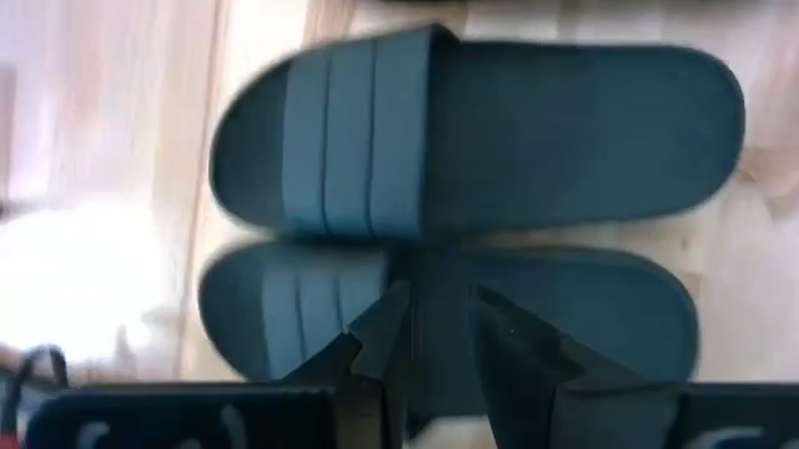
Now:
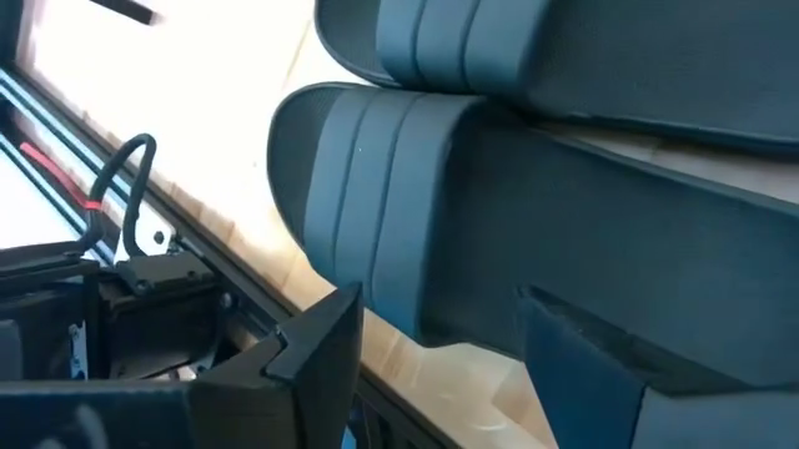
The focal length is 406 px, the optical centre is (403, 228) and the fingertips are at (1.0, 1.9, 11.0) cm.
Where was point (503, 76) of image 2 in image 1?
[406, 226]
